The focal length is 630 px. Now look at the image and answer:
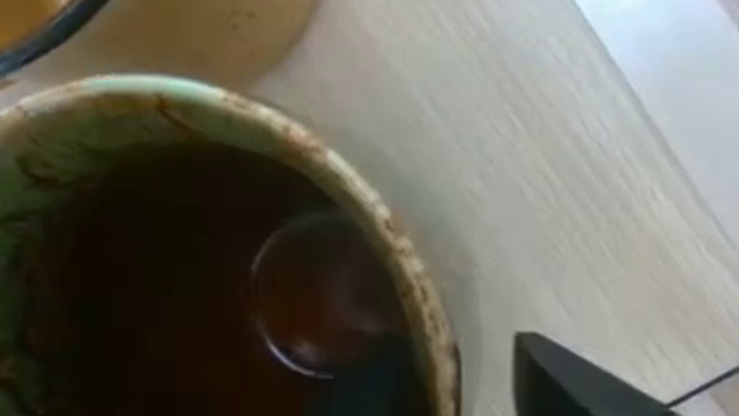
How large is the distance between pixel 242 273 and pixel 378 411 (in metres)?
0.092

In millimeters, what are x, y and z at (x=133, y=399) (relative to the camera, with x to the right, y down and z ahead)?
(-49, 40, 130)

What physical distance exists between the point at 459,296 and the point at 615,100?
7.3cm

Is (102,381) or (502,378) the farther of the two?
(502,378)

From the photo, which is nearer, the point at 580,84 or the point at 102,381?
the point at 102,381

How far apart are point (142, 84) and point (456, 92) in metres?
0.122

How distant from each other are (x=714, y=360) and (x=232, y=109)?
160mm

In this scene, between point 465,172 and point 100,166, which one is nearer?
point 100,166

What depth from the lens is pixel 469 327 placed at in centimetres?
19.0

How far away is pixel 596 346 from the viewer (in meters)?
0.182

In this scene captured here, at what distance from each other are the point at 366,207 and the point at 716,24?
7.57 inches

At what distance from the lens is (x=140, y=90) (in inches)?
3.30

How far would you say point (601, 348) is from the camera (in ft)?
0.597

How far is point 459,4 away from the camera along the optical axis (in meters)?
0.190

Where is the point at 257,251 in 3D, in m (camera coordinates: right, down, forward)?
(-0.028, 0.011, 0.161)

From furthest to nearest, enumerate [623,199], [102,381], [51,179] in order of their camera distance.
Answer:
[623,199], [102,381], [51,179]

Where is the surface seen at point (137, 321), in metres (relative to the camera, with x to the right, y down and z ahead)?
(-0.049, 0.024, 0.135)

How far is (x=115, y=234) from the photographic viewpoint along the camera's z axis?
12.6 centimetres

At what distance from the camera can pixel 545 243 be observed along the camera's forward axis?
0.185 metres

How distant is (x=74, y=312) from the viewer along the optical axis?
0.121 m

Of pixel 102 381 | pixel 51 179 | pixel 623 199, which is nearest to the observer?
pixel 51 179

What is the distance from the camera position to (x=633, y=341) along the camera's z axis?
180mm

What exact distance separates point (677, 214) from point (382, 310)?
0.090 m
